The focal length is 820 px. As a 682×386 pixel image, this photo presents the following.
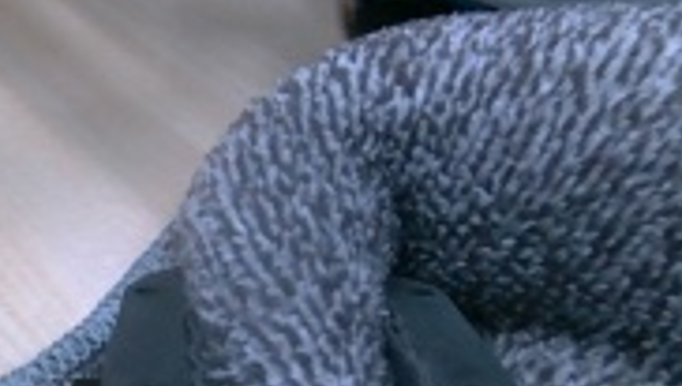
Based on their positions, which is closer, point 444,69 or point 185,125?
point 444,69

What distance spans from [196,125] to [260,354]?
72 millimetres

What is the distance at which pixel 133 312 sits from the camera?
0.087 m

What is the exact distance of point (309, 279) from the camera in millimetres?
89

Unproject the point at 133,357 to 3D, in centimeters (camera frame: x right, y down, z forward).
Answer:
(-2.0, 1.6, 7.7)

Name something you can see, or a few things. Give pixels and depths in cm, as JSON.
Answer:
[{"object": "grey speckled knitted cloth", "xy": [627, 215], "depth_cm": 9.4}]

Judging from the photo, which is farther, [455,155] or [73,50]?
[73,50]

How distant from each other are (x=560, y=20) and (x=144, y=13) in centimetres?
9.1

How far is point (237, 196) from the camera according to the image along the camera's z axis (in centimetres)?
9.6

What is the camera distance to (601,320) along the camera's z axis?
9.7cm

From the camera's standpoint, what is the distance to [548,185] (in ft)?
0.312

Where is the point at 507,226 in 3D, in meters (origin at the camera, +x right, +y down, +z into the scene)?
(0.018, 0.004, 0.097)

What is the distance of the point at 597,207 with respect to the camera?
0.094 metres

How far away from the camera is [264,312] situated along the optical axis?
3.41 inches

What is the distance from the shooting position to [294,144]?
0.321 feet

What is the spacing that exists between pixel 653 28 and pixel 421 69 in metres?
0.024

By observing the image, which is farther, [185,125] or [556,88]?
[185,125]

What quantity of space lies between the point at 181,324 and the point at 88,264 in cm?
5.4
